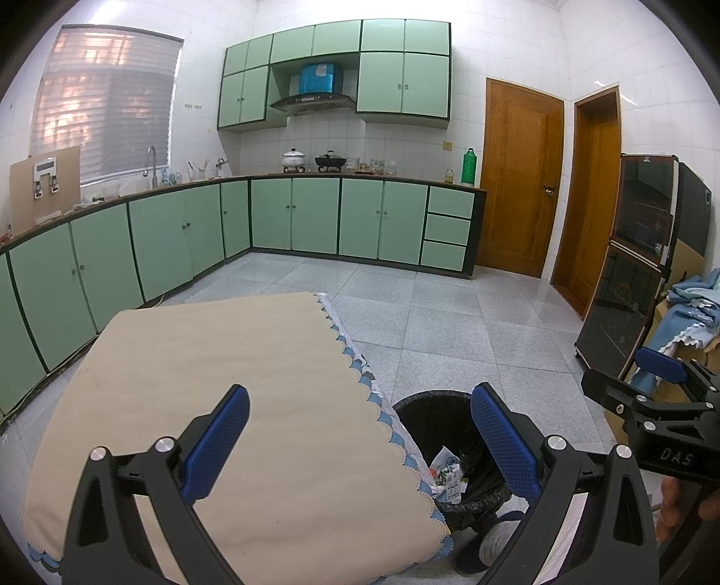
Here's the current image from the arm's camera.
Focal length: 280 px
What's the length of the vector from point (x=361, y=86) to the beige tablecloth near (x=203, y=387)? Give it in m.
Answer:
2.45 metres
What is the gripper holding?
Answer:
Nothing, it looks empty
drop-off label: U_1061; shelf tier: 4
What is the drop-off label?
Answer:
U_1061
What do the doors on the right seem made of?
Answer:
Brown wood
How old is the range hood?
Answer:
The photo can't show how old it is.
